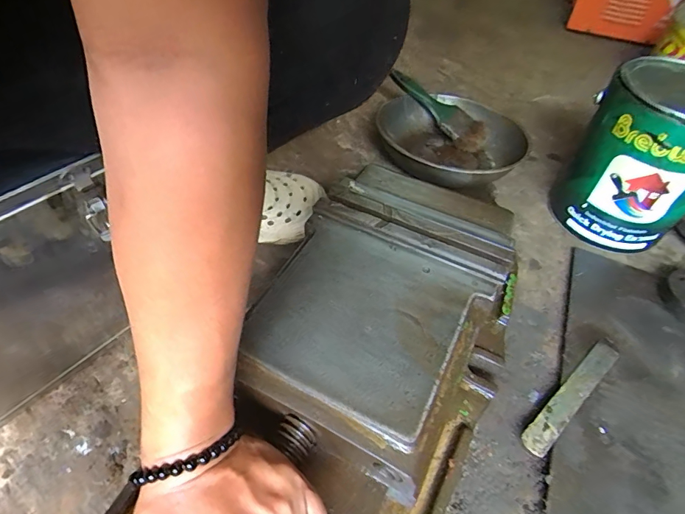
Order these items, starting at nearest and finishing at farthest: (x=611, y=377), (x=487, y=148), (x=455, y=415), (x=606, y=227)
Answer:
(x=455, y=415) < (x=611, y=377) < (x=606, y=227) < (x=487, y=148)

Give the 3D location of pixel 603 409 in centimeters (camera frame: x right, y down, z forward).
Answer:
(27.3, 16.0, 44.1)

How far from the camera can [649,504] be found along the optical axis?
0.388 m

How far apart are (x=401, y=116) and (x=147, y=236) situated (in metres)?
0.685

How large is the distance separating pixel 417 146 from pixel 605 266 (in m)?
0.374

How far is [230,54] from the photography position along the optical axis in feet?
0.538

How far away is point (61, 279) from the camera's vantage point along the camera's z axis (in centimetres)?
37.9

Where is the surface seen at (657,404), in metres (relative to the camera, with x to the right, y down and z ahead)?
(0.341, 0.160, 0.457)

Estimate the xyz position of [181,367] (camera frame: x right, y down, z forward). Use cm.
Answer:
(-8.5, 5.8, 22.3)

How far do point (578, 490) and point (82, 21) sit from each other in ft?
1.629

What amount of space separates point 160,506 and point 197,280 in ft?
0.451

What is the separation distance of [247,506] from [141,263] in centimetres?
15.0

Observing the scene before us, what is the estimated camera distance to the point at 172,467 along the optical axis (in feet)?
0.787

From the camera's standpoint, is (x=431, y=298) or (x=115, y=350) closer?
(x=431, y=298)

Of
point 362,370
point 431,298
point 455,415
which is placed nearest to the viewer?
point 362,370

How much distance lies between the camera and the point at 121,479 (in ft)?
1.288

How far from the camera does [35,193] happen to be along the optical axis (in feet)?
1.072

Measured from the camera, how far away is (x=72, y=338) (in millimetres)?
425

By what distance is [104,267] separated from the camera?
40.5 cm

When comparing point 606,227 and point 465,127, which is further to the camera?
point 465,127

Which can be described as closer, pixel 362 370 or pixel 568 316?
pixel 362 370

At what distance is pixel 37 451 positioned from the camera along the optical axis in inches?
15.83

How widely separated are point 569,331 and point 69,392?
1.849 ft
